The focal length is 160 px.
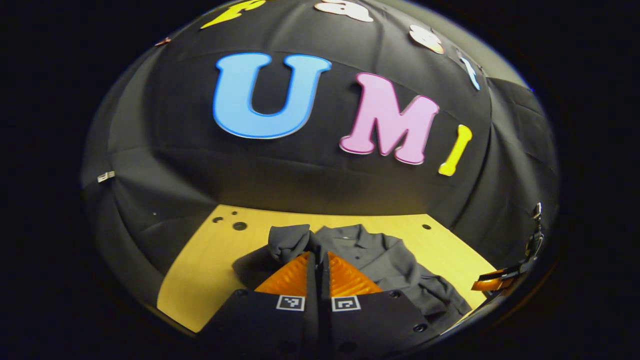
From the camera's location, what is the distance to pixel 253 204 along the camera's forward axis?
0.578 m

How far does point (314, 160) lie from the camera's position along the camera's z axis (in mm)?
502

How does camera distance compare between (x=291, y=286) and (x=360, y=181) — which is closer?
(x=291, y=286)

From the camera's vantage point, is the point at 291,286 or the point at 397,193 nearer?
the point at 291,286

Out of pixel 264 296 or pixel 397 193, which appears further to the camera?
pixel 397 193

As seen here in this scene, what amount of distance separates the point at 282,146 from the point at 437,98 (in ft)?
2.039

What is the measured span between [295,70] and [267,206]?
0.540 metres

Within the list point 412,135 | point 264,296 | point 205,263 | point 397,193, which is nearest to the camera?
point 264,296

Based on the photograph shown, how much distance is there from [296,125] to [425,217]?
0.800 m

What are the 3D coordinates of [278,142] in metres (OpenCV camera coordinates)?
(-0.121, -0.140, 0.451)

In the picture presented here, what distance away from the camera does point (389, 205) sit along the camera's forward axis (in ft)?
2.177

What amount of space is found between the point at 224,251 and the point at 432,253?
0.715m

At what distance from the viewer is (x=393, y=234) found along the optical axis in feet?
1.850

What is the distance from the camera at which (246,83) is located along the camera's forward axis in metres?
0.327

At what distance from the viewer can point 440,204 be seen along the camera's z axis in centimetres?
68.7

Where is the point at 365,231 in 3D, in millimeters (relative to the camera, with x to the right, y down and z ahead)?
(170, 203, 552)

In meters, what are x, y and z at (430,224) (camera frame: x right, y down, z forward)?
(0.560, 0.233, 0.643)

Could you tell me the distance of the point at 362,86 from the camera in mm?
386

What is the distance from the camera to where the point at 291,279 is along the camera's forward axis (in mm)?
89

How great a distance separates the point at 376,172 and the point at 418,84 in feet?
1.389

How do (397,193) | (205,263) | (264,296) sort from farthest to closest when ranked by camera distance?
(397,193), (205,263), (264,296)

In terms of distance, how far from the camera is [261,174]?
502mm

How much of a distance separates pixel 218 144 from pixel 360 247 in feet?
1.938
